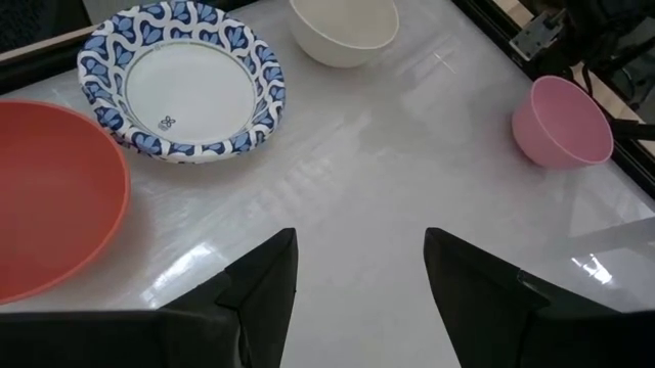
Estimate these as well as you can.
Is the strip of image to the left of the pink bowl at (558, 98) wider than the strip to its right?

Yes

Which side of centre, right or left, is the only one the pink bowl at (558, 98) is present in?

Right

